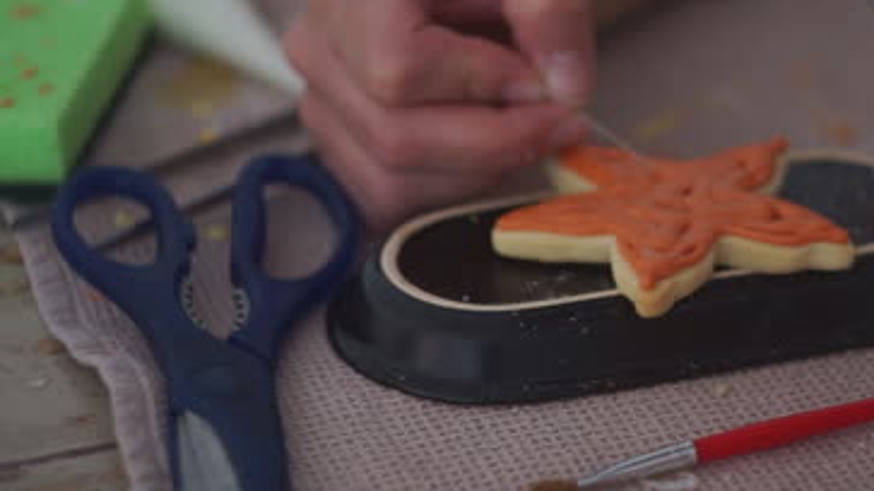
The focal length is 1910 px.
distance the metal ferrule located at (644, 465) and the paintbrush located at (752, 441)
30 mm.

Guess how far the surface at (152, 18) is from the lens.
657 mm.

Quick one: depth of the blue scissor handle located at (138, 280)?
512 mm.

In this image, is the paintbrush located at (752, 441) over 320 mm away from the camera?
Yes.

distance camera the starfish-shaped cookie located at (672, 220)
512 mm.

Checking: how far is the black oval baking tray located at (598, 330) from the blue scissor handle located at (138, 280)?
125 mm.

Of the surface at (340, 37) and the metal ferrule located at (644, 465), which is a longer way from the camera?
The surface at (340, 37).

